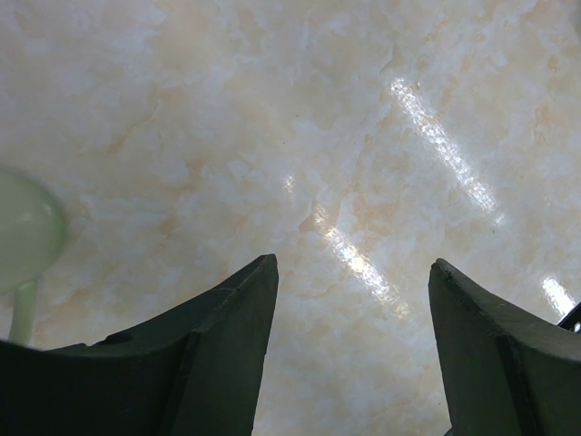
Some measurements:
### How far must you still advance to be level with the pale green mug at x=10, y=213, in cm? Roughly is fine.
7 centimeters

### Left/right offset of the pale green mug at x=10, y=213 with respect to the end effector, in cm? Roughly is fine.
left 20 centimeters

